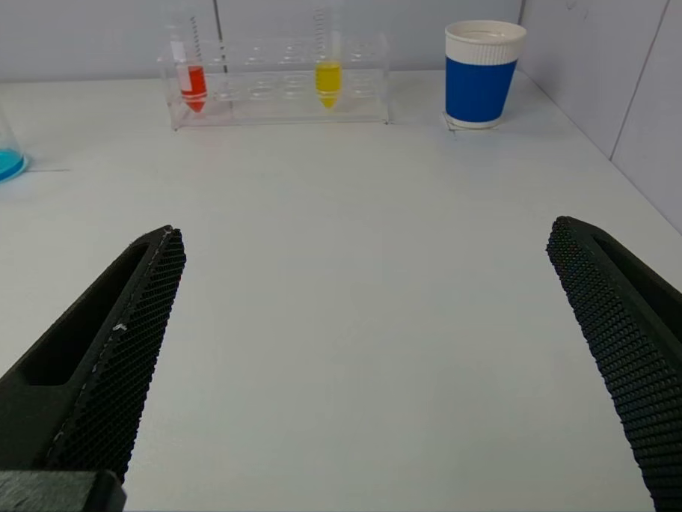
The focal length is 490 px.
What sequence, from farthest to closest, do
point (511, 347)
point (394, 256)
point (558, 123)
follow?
point (558, 123) → point (394, 256) → point (511, 347)

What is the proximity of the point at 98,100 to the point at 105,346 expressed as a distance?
61.7 centimetres

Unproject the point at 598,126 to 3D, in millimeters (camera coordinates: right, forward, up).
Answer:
(247, 473, 124)

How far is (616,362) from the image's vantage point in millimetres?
95

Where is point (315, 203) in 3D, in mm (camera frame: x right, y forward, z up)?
(-22, 402, 43)

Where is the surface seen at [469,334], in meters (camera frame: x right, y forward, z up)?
(0.075, 0.286, -0.046)

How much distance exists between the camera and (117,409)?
83 mm

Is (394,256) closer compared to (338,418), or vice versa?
(338,418)

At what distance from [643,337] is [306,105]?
515mm

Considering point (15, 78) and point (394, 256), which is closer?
point (394, 256)

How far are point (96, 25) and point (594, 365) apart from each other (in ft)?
2.27

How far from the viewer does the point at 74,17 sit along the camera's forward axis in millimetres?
625

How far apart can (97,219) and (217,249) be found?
0.11 m

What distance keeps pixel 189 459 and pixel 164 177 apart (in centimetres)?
28.6

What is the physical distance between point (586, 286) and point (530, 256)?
0.821ft

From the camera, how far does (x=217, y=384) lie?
260 millimetres

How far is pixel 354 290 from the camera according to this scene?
1.043 ft

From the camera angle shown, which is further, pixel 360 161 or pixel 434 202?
pixel 360 161

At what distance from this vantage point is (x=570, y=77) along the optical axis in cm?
52.5

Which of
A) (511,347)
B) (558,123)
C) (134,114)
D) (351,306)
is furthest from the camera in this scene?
(134,114)

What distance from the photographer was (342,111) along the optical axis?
547 millimetres

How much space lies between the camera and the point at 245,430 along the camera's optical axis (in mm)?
238

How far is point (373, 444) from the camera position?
23.1 cm
